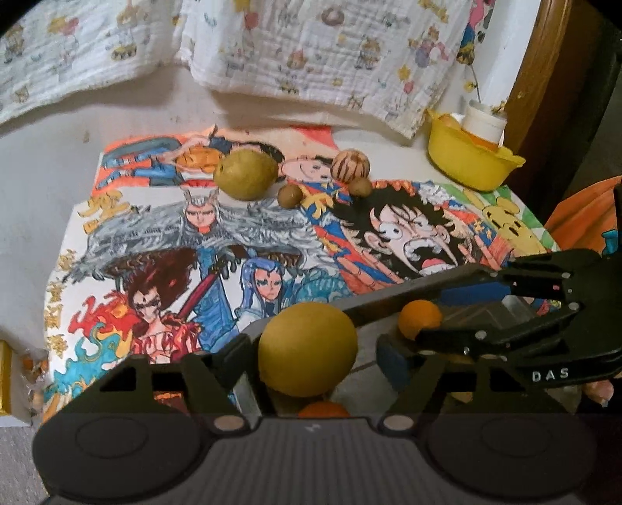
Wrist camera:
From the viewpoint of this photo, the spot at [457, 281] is 0.272 meters away.
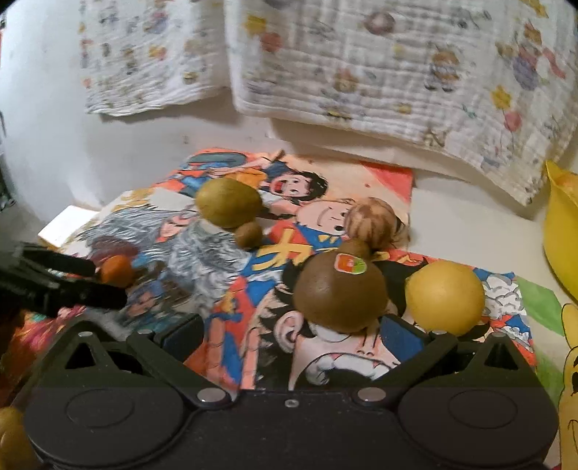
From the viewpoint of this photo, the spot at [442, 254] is 0.249 meters away.
